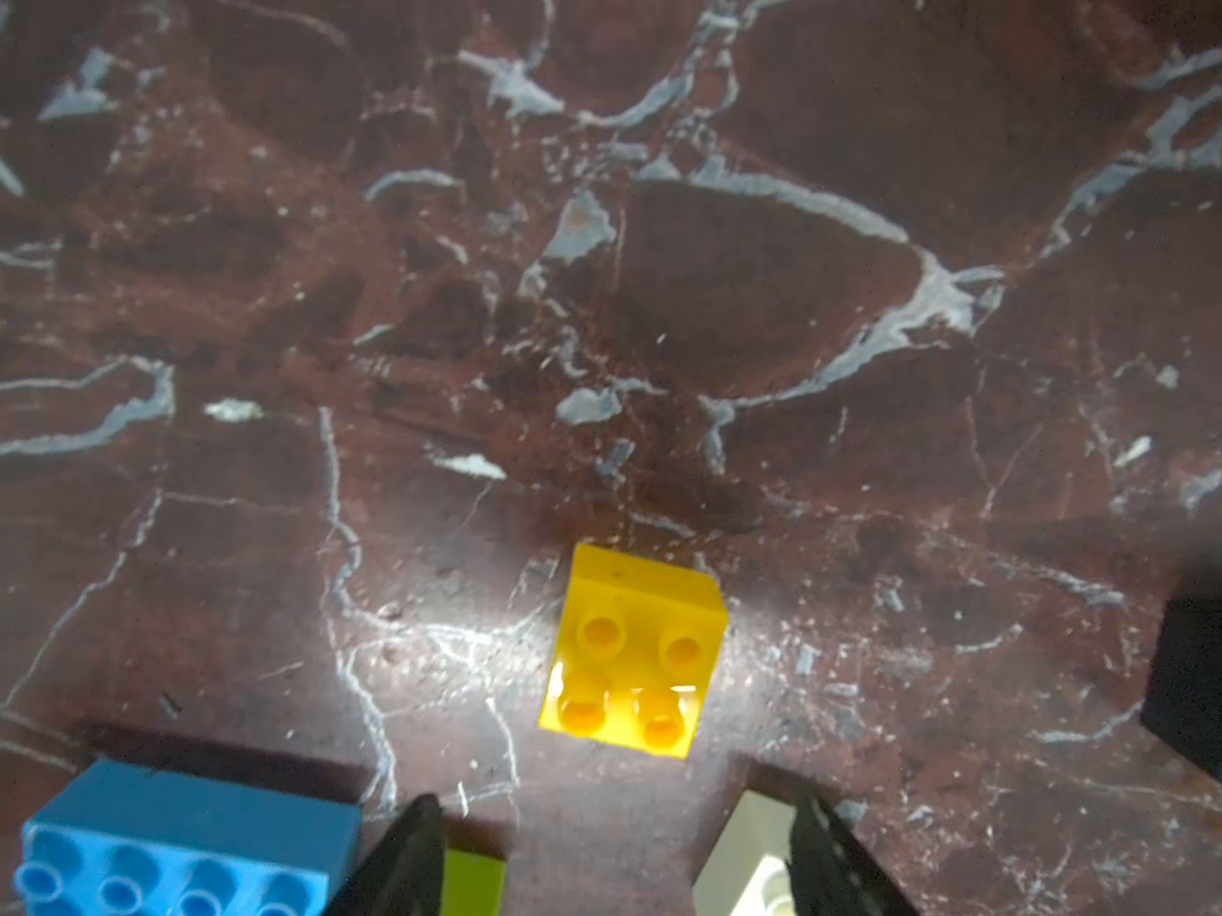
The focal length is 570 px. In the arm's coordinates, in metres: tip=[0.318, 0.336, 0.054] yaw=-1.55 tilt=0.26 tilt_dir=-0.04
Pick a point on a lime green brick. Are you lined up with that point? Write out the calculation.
Lime green brick: at (474, 877)
Spot straight below the gripper: (618, 742)
Error right in the image: about -0.035 m
Error up in the image: about -0.046 m
Image right, in the arm's axes = (cos(yaw), sin(yaw)) = (cos(-1.55), sin(-1.55)) = (0.021, -1.000)
Image up, in the arm's axes = (-sin(yaw), cos(yaw)) = (1.000, 0.021)
Move = error right * image right + error up * image up = -0.035 * (0.021, -1.000) + (-0.046) * (1.000, 0.021) = (-0.047, 0.034) m
New position = tip + move = (0.318, 0.336) + (-0.047, 0.034) = (0.271, 0.370) m
Distance to move = sqrt((-0.047)^2 + 0.034^2) = 0.058 m
Lined up (within 0.02 m)? 0.058 >= 0.02, so no
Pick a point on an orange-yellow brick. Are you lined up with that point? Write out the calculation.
Orange-yellow brick: at (643, 614)
Spot straight below the gripper: (618, 742)
Error right in the image: about 0.005 m
Error up in the image: about 0.026 m
Image right, in the arm's axes = (cos(yaw), sin(yaw)) = (cos(-1.55), sin(-1.55)) = (0.021, -1.000)
Image up, in the arm's axes = (-sin(yaw), cos(yaw)) = (1.000, 0.021)
Move = error right * image right + error up * image up = 0.005 * (0.021, -1.000) + 0.026 * (1.000, 0.021) = (0.026, -0.004) m
New position = tip + move = (0.318, 0.336) + (0.026, -0.004) = (0.344, 0.332) m
Distance to move = sqrt(0.026^2 + (-0.004)^2) = 0.026 m
Lined up (within 0.02 m)? 0.026 >= 0.02, so no
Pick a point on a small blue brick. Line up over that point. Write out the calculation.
Small blue brick: at (187, 874)
Spot straight below the gripper: (618, 742)
Error right in the image: about -0.093 m
Error up in the image: about -0.031 m
Image right, in the arm's axes = (cos(yaw), sin(yaw)) = (cos(-1.55), sin(-1.55)) = (0.021, -1.000)
Image up, in the arm's axes = (-sin(yaw), cos(yaw)) = (1.000, 0.021)
Move = error right * image right + error up * image up = -0.093 * (0.021, -1.000) + (-0.031) * (1.000, 0.021) = (-0.033, 0.092) m
New position = tip + move = (0.318, 0.336) + (-0.033, 0.092) = (0.285, 0.428) m
Distance to move = sqrt((-0.033)^2 + 0.092^2) = 0.098 m
Already lined up (within 0.02 m)? 0.098 >= 0.02, so no
